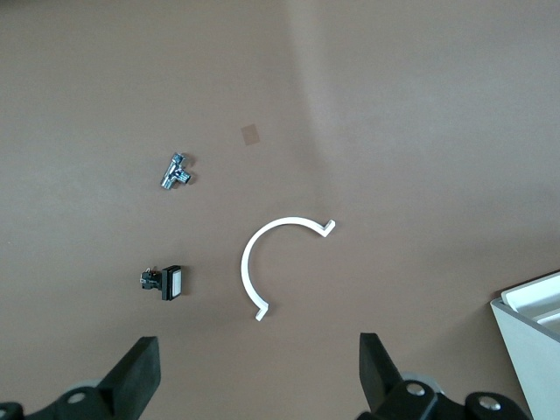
- Determine the additional camera distance of the spot at [416, 304] over the spot at [143, 392]. (Unit: centimeters) Return JSON.
- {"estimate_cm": 42.0}
- How far apart, point to point, are the spot at [143, 392] and the spot at [416, 304]? (Unit: centimeters) Return JSON.
- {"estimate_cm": 50.7}
- How much is the distance from the spot at [301, 365] to the spot at [494, 97]? (Unit: centimeters) Return JSON.
- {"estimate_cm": 53.0}
- Depth to the spot at [514, 396], please. (Unit: centimeters) Return JSON.
- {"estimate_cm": 56.1}
- Quick one: depth of the spot at [494, 97]? (Unit: centimeters) Return JSON.
- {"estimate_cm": 52.5}
- Let me know the depth of the spot at [293, 168]. (Unit: centimeters) Return JSON.
- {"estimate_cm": 54.1}
- Please tell me the depth of the spot at [532, 114] as seen from the camera. (Unit: centimeters) Return JSON.
- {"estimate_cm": 52.6}
